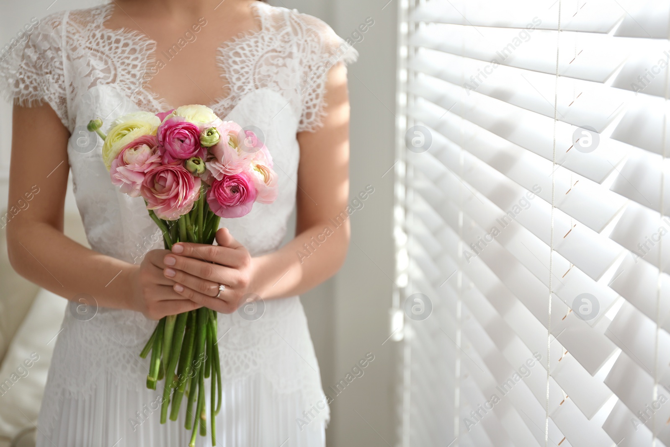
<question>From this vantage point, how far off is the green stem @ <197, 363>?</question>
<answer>Its depth is about 85.6 cm.</answer>
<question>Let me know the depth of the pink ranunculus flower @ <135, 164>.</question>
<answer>It's roughly 72.8 cm from the lens.</answer>
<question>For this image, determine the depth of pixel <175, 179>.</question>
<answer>The depth is 72.4 cm.</answer>
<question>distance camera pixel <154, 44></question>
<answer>94.1 cm.</answer>
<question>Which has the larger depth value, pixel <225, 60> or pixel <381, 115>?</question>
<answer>Probably pixel <381, 115>.</answer>
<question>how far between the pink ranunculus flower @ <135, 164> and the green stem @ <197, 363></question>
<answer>About 25.9 cm.</answer>
